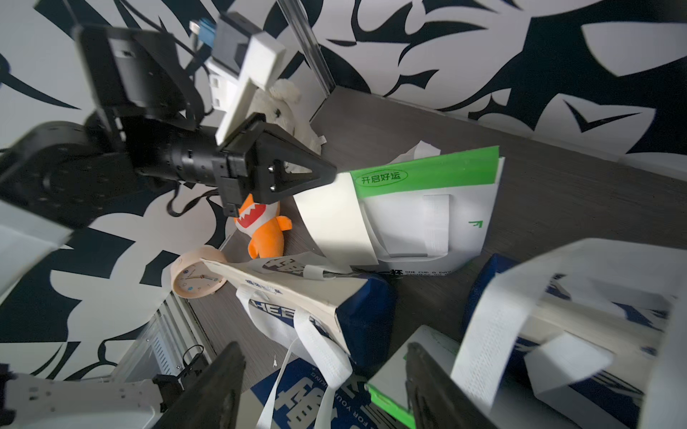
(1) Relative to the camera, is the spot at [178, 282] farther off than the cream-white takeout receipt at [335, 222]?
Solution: Yes.
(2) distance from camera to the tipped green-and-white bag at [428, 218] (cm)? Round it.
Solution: 26 cm.
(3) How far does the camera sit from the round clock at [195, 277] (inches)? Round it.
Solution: 22 in.
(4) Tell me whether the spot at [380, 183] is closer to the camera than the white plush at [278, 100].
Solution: Yes.
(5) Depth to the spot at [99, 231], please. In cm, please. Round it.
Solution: 51 cm.
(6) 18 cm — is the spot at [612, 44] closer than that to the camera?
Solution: No.
